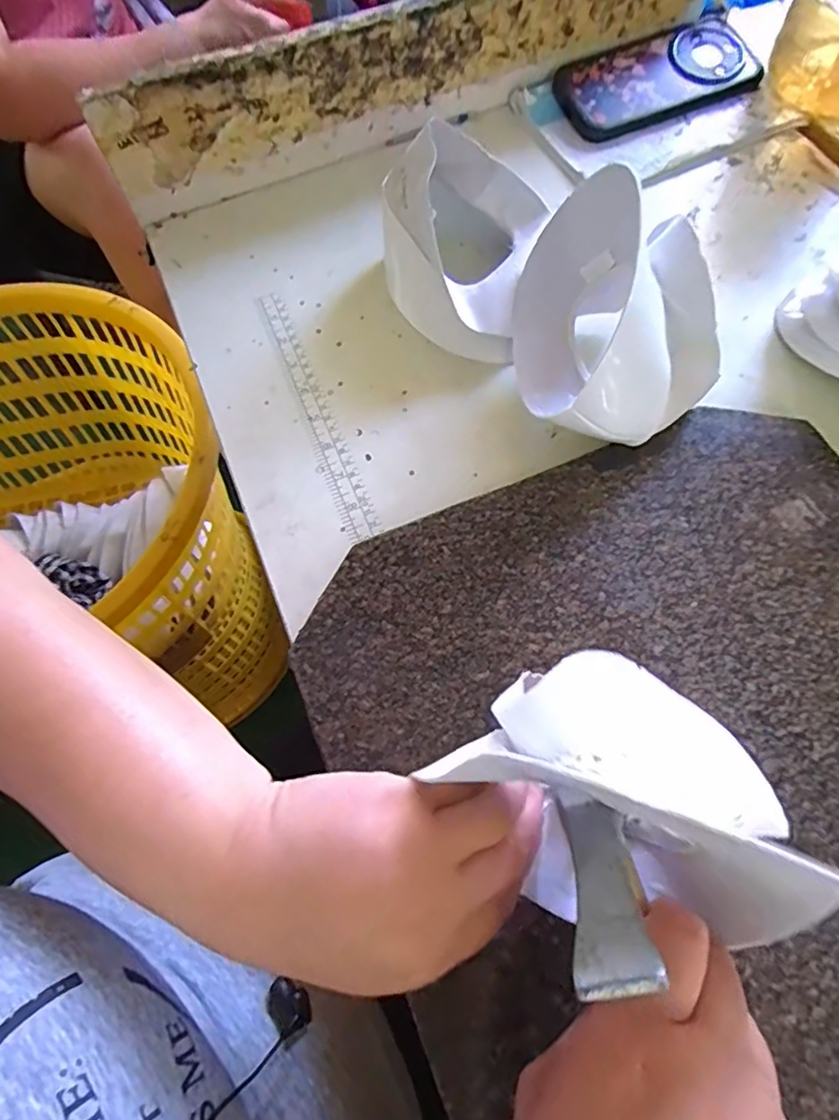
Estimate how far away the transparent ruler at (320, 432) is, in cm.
40.4
